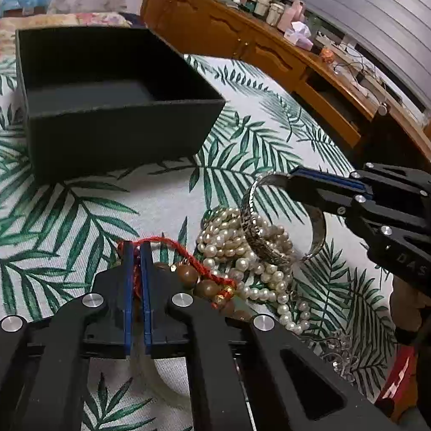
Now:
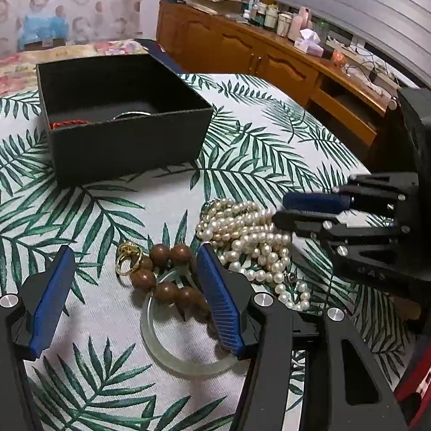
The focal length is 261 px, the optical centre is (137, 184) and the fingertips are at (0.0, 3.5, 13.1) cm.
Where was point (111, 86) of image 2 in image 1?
[100, 61]
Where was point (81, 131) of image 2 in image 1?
[73, 117]
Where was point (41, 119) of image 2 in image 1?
[16, 95]
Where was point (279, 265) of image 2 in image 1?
[284, 285]
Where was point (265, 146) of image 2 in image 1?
[265, 143]
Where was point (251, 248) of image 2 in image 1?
[256, 265]
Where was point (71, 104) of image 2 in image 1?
[53, 79]
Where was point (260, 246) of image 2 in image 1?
[265, 263]
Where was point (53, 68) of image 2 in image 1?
[32, 36]
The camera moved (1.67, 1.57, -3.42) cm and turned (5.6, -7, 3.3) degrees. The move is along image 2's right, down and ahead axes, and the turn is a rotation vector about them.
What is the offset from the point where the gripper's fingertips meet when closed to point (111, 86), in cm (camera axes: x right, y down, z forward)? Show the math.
Same point in image 1: (100, 61)
Lens distortion: too large to triangulate
Depth by eye ≈ 27.6 cm
Right of the camera ≈ -2.8 cm
Down from the camera ≈ -10.9 cm
Offset = (right, down, depth) - fingertips = (-2.8, -10.9, 27.6) - (0.0, 3.5, 13.1) = (-2.8, -14.4, 14.5) cm
Between the fingers? no
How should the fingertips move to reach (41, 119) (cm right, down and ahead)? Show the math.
Same point in image 1: (16, 95)
Lens distortion: too large to triangulate
Depth by eye ≈ 26.1 cm
Right of the camera ≈ -10.3 cm
Down from the camera ≈ -6.9 cm
Offset = (right, down, depth) - fingertips = (-10.3, -6.9, 26.1) - (0.0, 3.5, 13.1) = (-10.3, -10.4, 13.0) cm
Between the fingers? no
